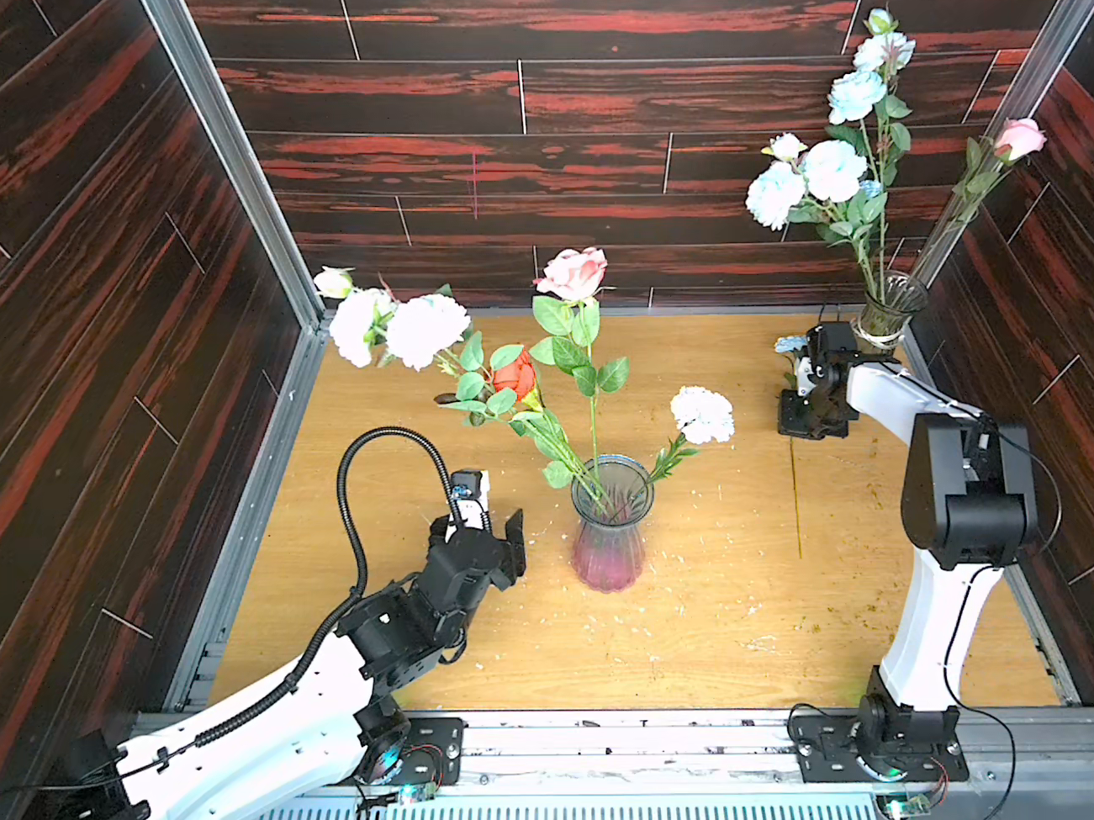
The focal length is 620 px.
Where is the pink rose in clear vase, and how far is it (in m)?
(1014, 138), 0.864 m
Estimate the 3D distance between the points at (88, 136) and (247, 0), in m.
0.28
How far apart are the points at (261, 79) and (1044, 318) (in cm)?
117.1
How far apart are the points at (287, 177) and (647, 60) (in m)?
0.61
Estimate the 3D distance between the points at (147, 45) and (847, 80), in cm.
93.0
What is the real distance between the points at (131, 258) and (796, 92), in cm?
91.9
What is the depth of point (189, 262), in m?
0.89
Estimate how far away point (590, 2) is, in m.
0.79
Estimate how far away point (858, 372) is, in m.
0.73
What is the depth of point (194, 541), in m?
0.90
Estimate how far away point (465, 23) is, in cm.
82.6
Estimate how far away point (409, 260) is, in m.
1.14
